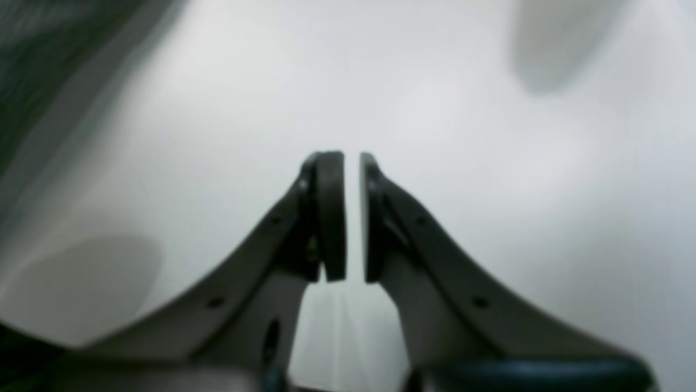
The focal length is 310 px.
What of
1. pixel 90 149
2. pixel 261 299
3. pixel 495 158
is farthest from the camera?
pixel 495 158

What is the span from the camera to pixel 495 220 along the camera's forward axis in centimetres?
22.2

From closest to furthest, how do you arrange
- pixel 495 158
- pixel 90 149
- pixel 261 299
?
1. pixel 261 299
2. pixel 90 149
3. pixel 495 158

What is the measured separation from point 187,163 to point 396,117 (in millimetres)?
138

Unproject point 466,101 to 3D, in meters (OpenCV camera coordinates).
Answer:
(0.089, -0.071, 0.230)

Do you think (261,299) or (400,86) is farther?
(400,86)

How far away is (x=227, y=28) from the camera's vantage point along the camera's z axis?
195 millimetres

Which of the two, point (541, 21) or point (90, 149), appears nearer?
point (90, 149)

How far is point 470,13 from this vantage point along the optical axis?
9.51 inches

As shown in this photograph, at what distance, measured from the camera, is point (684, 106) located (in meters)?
0.29

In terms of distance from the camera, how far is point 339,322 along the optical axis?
0.614ft

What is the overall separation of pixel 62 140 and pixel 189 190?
0.229 feet

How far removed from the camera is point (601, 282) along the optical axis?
0.777 feet

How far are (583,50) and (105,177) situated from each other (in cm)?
37.4

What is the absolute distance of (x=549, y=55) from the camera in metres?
0.26

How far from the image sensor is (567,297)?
0.745ft

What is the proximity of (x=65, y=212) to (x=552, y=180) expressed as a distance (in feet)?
1.06

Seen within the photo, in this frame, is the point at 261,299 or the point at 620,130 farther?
the point at 620,130

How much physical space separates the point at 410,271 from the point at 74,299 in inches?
7.18

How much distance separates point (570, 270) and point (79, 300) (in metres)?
0.32

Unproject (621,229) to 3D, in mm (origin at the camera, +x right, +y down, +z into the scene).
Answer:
(227, 28, 249)

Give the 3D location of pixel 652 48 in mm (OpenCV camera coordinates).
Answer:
(293, -142, 287)

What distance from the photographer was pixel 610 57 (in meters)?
0.27
